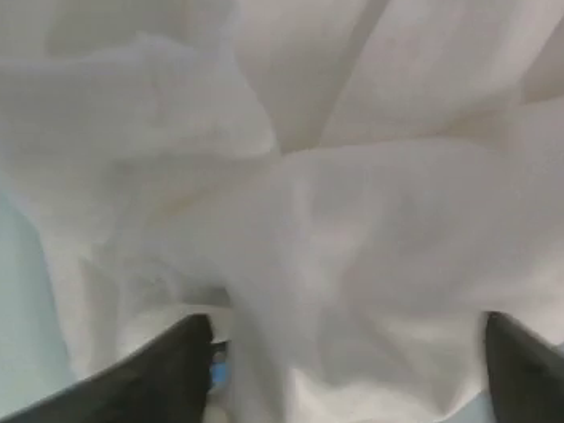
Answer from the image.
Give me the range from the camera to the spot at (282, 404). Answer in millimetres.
154 mm

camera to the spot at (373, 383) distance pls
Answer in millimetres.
165 mm

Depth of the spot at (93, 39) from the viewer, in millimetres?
151 mm

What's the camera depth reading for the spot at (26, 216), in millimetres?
165 mm

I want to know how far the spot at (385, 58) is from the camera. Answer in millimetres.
184 mm

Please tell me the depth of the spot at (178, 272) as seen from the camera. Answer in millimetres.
158 mm

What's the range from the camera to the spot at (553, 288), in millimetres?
190 mm

